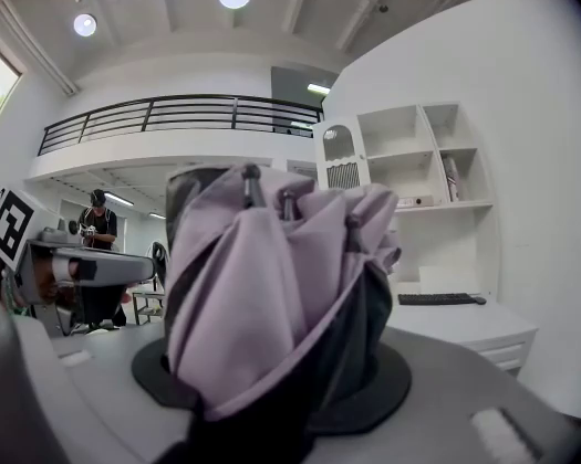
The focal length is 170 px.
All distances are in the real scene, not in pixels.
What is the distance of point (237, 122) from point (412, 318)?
3.151 m

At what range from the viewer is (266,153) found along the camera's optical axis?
2.293 m

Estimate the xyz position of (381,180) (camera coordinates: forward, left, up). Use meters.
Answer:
(1.089, -0.636, 0.353)

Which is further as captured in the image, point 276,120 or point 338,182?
point 276,120

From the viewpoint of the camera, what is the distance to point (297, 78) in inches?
117.99

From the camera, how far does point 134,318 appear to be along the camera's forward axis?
1.666m

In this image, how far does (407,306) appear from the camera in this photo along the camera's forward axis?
802 millimetres

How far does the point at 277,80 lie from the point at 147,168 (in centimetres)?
326.7

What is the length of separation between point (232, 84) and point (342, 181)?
3221mm

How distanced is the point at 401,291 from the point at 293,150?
225.9 cm

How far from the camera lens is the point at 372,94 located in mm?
1486

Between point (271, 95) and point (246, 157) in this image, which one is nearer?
point (246, 157)

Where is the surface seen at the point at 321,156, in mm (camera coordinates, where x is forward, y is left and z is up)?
(1019, -204, 481)

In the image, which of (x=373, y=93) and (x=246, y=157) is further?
(x=246, y=157)

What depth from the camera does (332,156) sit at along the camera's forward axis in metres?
0.989

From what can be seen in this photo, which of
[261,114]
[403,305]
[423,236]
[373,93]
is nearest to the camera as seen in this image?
[403,305]

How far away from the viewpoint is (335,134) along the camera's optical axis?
97.9 centimetres

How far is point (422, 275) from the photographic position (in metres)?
0.930

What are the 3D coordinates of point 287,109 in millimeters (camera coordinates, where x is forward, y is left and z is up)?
(2697, 11, 2252)

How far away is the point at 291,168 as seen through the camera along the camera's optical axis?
2.678 m

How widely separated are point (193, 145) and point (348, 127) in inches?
83.83

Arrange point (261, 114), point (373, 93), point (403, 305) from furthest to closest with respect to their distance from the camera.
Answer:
point (261, 114), point (373, 93), point (403, 305)

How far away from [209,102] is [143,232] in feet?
15.879
